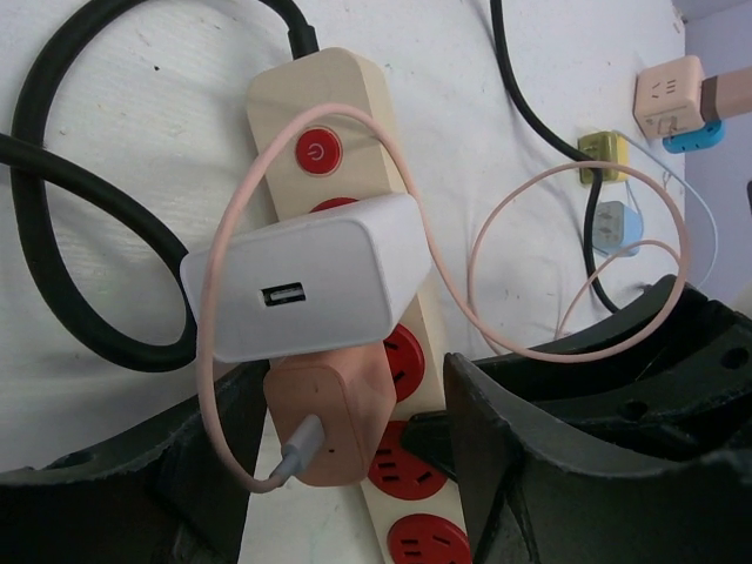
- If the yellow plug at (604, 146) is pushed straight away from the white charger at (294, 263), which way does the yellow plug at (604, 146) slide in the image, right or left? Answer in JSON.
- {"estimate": "right"}
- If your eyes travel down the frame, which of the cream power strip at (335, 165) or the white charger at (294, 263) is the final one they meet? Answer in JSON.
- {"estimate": "the white charger"}
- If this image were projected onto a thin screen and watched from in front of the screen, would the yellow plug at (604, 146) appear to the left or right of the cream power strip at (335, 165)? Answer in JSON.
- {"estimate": "right"}
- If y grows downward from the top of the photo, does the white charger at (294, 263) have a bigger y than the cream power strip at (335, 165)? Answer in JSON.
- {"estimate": "yes"}
